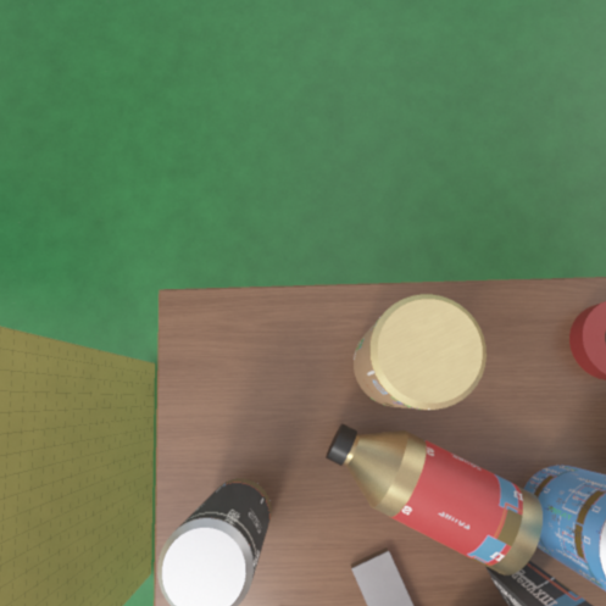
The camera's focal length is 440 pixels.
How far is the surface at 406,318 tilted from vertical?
90 degrees
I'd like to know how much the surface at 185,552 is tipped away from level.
0 degrees
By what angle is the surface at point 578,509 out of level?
90 degrees
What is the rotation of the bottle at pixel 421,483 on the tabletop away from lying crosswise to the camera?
26 degrees
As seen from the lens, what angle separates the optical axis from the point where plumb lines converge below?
13 degrees
